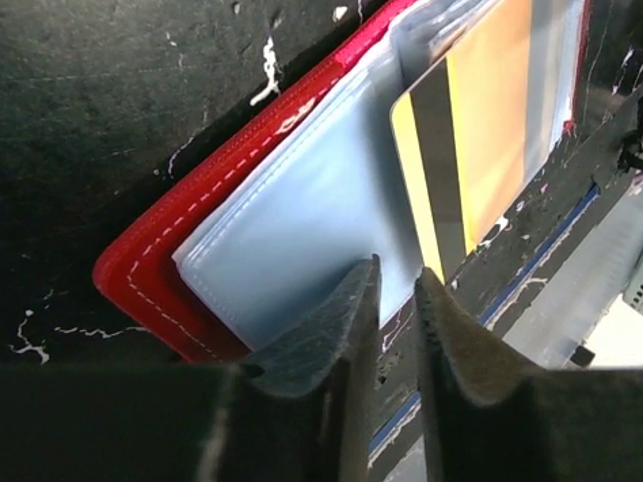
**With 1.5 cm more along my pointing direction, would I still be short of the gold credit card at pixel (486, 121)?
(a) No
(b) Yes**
b

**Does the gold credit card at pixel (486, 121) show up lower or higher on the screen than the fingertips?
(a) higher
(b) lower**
a

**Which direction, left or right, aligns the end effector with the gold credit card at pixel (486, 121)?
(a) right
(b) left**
a

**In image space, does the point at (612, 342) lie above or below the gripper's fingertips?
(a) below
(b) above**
a

